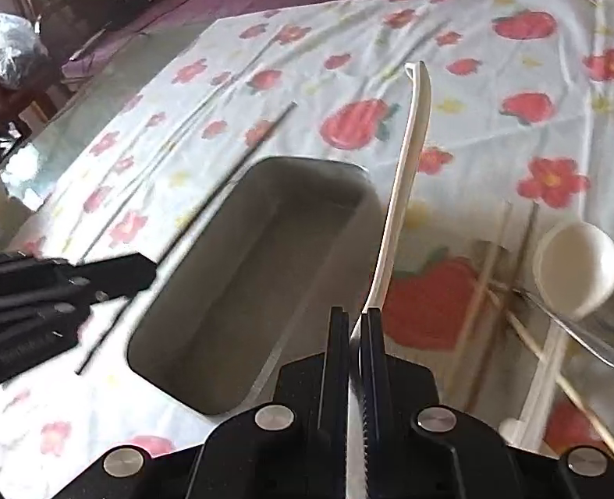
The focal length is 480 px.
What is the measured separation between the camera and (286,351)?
0.921 feet

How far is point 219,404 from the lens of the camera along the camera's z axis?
1.089 feet

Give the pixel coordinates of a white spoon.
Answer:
(396, 210)

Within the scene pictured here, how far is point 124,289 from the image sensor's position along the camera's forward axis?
236 millimetres

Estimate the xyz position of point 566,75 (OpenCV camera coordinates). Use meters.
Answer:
(0.257, -0.171, 0.406)

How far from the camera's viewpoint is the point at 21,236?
613mm

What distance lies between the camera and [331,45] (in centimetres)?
60.7

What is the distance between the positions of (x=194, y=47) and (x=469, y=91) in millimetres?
549

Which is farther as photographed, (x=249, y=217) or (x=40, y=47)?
(x=40, y=47)

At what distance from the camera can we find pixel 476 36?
0.503 meters

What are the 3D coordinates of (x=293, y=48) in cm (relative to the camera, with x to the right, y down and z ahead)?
(-2.3, -28.4, 64.2)

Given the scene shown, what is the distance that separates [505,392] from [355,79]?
394 mm

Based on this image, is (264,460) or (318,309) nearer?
(264,460)

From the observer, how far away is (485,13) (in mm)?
529

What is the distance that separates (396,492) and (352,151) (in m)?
0.403

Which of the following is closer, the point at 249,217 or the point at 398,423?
the point at 398,423

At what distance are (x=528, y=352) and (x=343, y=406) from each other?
223 millimetres

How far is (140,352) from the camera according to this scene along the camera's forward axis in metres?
0.334
